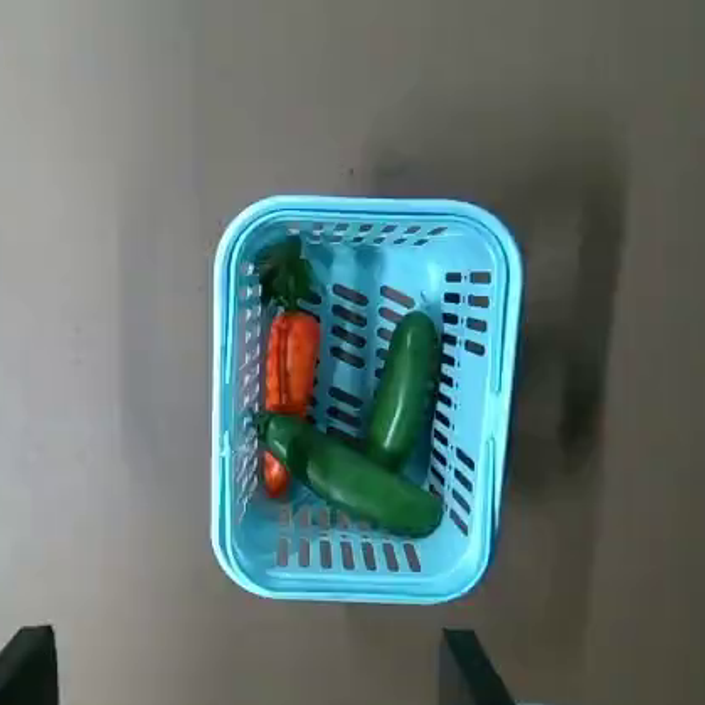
What direction, left or right, puts the gripper in line with the green vegetable seen at (371, 492)? Use a full sentence. -> To line up with the green vegetable seen at (371, 492), the gripper must shift right.
How much more must the gripper move forward for its fingers to be level with the green vegetable seen at (371, 492) in cm? Roughly is fine. Use a full sentence. -> Along the tool axis, the green vegetable seen at (371, 492) sits beyond the tool tip by 36cm.
